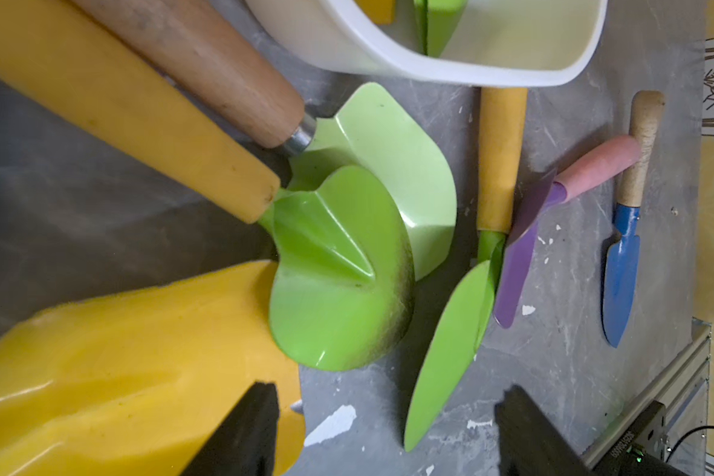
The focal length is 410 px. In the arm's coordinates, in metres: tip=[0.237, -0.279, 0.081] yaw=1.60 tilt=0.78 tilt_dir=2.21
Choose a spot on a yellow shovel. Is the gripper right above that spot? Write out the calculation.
Yellow shovel: at (97, 391)
Going straight down, the gripper lands at: (282, 335)
Offset right in the picture ~ -0.049 m
Offset up in the picture ~ -0.010 m
Picture right, in the arm's axes = (cos(yaw), sin(yaw)) = (cos(1.60), sin(1.60)) = (-0.029, 1.000)
Picture up, in the arm's axes = (-sin(yaw), cos(yaw)) = (-1.000, -0.029)
Move = offset right * picture right + offset up * picture up = -0.049 * (-0.029, 1.000) + (-0.010) * (-1.000, -0.029) = (0.011, -0.049) m
New position = tip + move = (0.237, -0.279) + (0.011, -0.049) = (0.248, -0.328) m
Length of the move = sqrt(0.011**2 + (-0.049)**2) = 0.050 m
Lined up (within 0.02 m)? 0.050 >= 0.02, so no
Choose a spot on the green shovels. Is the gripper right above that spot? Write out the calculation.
Green shovels: at (341, 278)
Going straight down, the gripper lands at: (282, 335)
Offset right in the picture ~ 0.022 m
Offset up in the picture ~ 0.014 m
Picture right, in the arm's axes = (cos(yaw), sin(yaw)) = (cos(1.60), sin(1.60)) = (-0.029, 1.000)
Picture up, in the arm's axes = (-sin(yaw), cos(yaw)) = (-1.000, -0.029)
Move = offset right * picture right + offset up * picture up = 0.022 * (-0.029, 1.000) + 0.014 * (-1.000, -0.029) = (-0.015, 0.022) m
New position = tip + move = (0.237, -0.279) + (-0.015, 0.022) = (0.222, -0.257) m
Length of the move = sqrt((-0.015)**2 + 0.022**2) = 0.027 m
Lined up (within 0.02 m)? 0.027 >= 0.02, so no
